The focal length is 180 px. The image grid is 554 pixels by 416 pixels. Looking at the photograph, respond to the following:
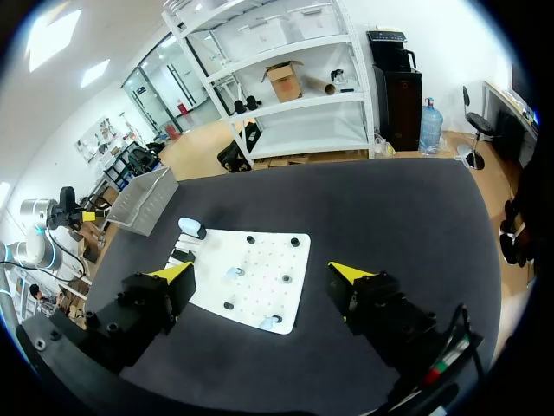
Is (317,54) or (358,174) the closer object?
(358,174)

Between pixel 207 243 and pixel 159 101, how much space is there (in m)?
4.45

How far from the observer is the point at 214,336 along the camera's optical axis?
0.738 ft

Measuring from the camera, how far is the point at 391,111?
103.3 cm

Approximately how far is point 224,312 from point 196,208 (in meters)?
0.29

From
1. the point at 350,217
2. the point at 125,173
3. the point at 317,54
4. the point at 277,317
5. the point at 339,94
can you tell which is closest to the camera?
the point at 277,317

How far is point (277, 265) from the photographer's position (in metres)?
0.27

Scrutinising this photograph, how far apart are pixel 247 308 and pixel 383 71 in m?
1.53

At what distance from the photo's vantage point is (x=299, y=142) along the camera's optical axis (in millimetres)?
1565

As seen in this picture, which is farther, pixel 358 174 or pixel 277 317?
pixel 358 174

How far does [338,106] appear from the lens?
1500 millimetres

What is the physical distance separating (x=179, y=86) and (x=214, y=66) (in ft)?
4.14

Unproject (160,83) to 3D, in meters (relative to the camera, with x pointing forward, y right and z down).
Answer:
(2.919, -2.346, -2.631)

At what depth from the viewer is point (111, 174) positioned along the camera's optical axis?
2.59 metres

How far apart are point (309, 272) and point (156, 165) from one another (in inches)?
107.24

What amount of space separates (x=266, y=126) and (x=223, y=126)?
147.0cm

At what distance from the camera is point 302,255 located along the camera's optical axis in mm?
269

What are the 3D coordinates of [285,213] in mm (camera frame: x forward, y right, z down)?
(339, 35, 21)

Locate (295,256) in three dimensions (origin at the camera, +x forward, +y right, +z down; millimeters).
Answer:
(271, 45, 84)

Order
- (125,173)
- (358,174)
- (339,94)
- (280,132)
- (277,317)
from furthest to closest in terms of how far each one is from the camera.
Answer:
(125,173) > (280,132) > (339,94) > (358,174) > (277,317)

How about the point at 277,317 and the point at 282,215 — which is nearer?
the point at 277,317

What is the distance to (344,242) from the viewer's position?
0.854 feet

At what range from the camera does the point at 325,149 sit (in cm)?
140.3
